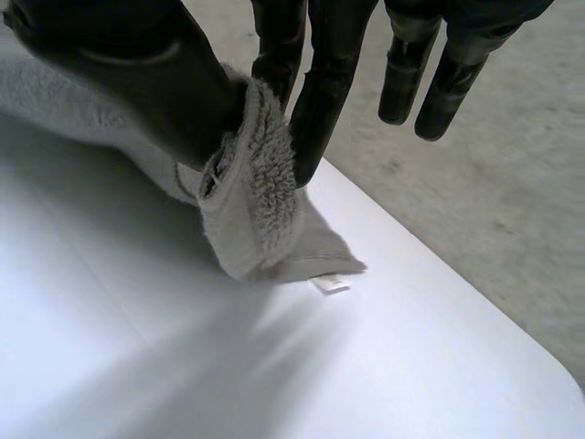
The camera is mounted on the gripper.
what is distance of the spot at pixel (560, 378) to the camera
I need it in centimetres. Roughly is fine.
54 cm.
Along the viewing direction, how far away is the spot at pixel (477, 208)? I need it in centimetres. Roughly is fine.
60 cm.
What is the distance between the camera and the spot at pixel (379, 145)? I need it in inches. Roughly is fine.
26 in.
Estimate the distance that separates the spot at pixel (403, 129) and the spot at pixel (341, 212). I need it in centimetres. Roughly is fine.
20 cm.
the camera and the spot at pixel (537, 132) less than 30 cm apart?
No.
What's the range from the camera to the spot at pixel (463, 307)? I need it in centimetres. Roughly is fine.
54 cm.
